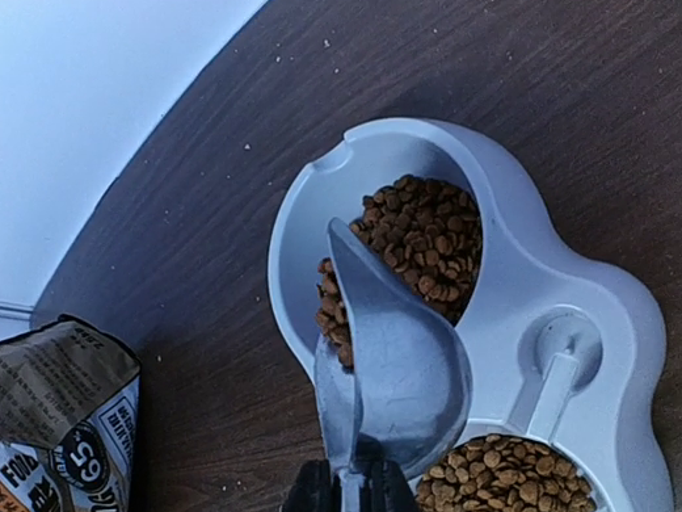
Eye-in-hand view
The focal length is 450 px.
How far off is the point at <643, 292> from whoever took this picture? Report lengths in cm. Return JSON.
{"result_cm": 16.4}
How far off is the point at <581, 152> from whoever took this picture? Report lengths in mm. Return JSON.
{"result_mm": 202}
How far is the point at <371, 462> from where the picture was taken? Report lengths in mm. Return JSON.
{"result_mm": 85}
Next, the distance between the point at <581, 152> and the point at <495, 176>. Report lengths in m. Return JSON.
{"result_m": 0.060}
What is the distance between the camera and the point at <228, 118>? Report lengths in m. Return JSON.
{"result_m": 0.408}
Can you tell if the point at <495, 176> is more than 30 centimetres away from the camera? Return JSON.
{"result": false}
